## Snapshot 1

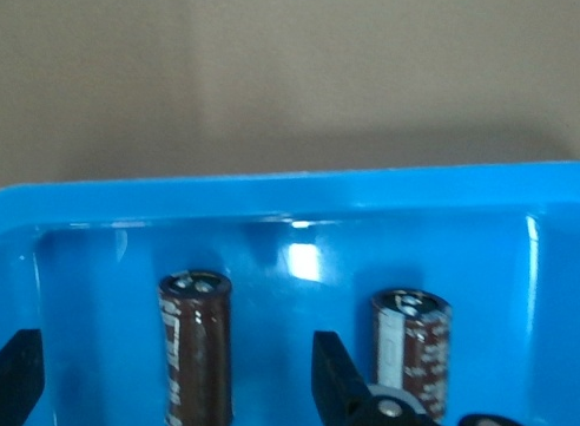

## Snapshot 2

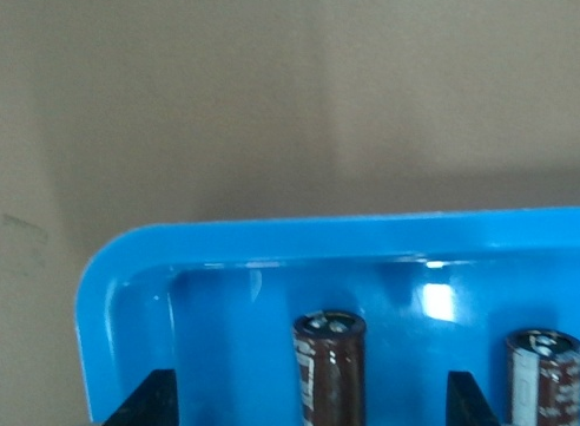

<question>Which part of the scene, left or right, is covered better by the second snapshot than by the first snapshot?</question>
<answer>Left</answer>
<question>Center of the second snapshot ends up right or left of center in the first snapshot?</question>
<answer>Left</answer>
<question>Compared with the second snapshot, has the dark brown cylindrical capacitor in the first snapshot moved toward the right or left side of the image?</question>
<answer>Left</answer>
